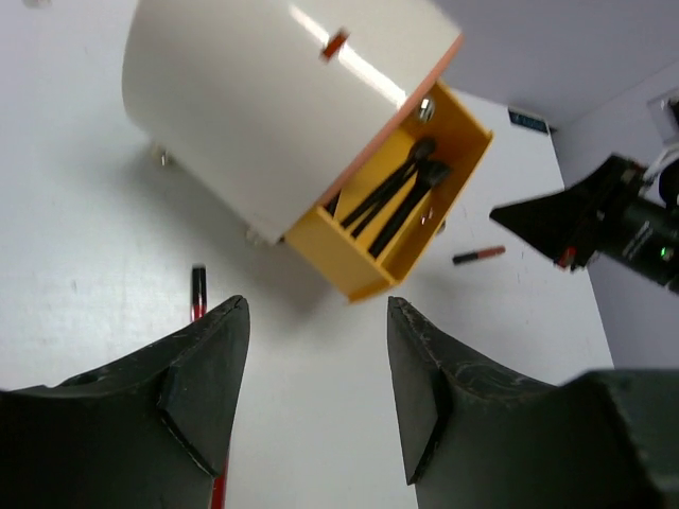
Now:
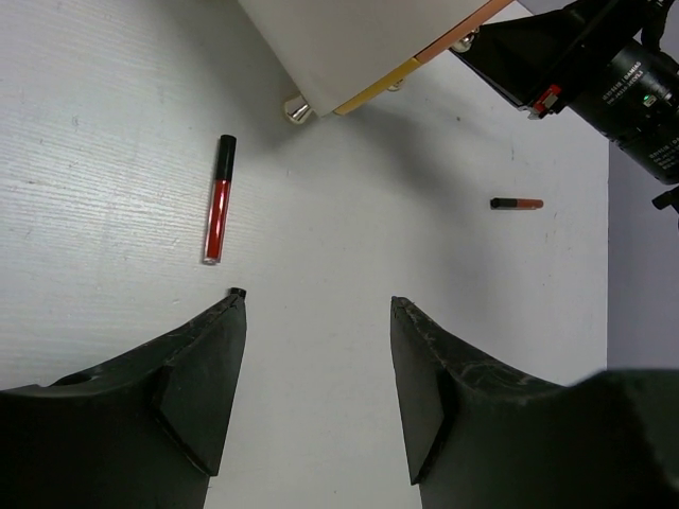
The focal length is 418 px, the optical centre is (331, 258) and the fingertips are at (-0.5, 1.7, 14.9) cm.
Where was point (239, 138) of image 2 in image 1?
[209, 267]
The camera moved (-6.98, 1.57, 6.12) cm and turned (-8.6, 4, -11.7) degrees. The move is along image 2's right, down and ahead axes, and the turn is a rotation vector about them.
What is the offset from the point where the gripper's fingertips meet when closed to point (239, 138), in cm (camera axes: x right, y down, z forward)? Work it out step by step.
Match in image 1: (209, 267)
Lens distortion: small
With the camera's turn undone = (209, 267) rotated by (8.6, -4, 11.7) degrees = (182, 175)
Shift in x = 182 - 239 = -57 px
Pixels from centre = 182 - 331 = -149 px
Depth = (focal length * move right - pixels from centre * move ahead) / shift = (418 * (-6.98) - (-149) * 6.12) / (-57) = (-2917.64 - (-911.88)) / (-57) = -2005.76 / (-57) = 35.2 cm
Right of the camera = (x - centre x) * depth / focal length = (239 - 331) * 35.2 / 418 = -7.7 cm
Down from the camera = (y - centre y) * depth / focal length = (138 - 258) * 35.2 / 418 = -10.1 cm
From the fingertips = (right, down, depth) - fingertips = (-7.7, -10.1, 35.2) - (-0.5, 1.7, 14.9) = (-7.2, -11.8, 20.3) cm
If I closed now, would that point be between the fingertips? no
